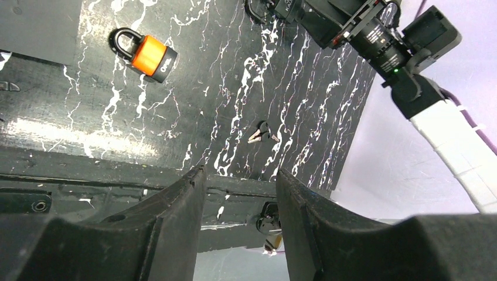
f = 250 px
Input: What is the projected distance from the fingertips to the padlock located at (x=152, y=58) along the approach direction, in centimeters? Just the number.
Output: 19.3
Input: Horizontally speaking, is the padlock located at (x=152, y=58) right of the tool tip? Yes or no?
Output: No
